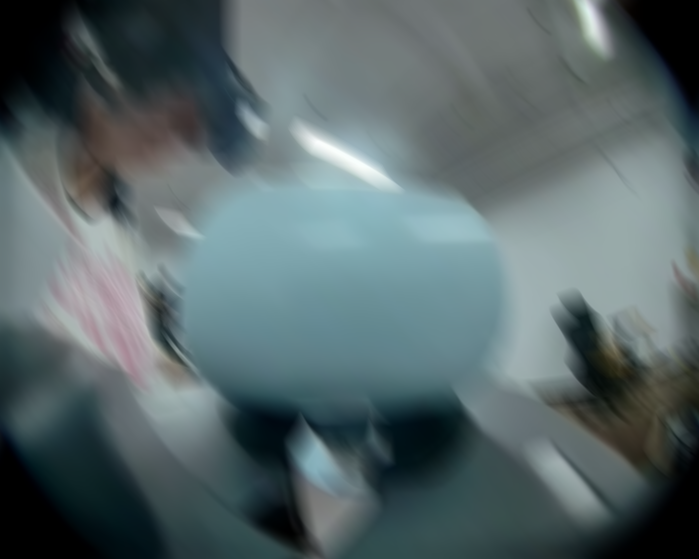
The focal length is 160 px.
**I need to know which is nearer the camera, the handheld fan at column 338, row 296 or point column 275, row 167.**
the handheld fan at column 338, row 296

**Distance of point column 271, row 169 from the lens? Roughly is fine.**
about 2.3 m

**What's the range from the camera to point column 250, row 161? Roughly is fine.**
about 2.1 m

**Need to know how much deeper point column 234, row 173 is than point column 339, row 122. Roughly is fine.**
about 0.4 m

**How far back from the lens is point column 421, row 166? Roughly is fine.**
about 2.4 m

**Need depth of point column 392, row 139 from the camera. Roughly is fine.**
about 2.1 m

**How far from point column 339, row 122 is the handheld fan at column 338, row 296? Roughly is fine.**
about 2.8 m

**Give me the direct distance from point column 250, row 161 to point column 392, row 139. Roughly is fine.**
about 2.3 m

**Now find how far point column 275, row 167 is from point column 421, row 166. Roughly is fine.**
about 2.4 m

